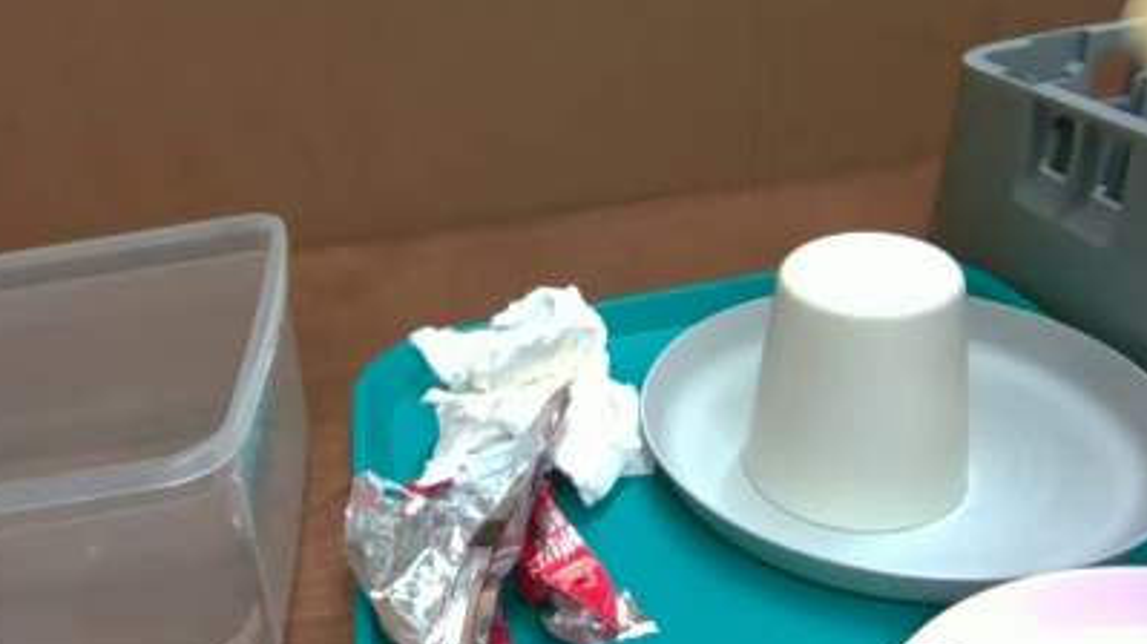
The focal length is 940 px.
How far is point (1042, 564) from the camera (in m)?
0.297
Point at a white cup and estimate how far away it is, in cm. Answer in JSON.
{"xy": [858, 435], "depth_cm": 30.5}
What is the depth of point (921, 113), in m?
0.590
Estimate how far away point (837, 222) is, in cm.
54.6
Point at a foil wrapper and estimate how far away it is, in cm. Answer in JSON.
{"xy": [435, 536], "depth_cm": 29.2}
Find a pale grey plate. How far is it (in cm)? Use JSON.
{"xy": [1082, 438], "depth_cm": 34.7}
